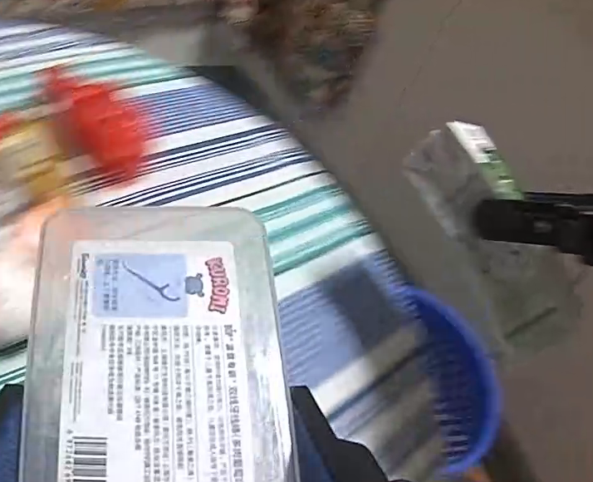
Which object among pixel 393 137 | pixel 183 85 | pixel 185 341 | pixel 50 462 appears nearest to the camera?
pixel 50 462

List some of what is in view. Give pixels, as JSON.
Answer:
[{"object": "clear plastic box", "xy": [153, 391]}]

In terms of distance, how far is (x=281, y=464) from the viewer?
9.9cm

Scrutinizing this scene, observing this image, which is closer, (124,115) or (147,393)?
(147,393)

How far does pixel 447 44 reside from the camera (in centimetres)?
75.0

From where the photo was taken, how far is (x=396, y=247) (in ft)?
3.082

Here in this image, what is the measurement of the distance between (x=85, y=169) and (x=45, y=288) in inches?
8.48

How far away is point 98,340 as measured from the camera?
102 mm

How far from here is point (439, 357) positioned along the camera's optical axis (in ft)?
2.220

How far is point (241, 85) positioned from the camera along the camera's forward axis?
1.267 m

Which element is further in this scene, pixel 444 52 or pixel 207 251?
pixel 444 52

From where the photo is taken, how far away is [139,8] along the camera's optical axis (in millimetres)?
932

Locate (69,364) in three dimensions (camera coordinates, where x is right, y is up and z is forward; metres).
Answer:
(-0.047, -0.026, 0.097)

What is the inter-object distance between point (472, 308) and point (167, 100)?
0.619 m

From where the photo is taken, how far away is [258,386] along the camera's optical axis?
0.106 meters

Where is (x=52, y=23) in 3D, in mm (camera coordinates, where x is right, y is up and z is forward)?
(-445, 430, 837)

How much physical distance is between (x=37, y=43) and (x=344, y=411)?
403mm

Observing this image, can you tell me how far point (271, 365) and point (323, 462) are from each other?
2.8 cm
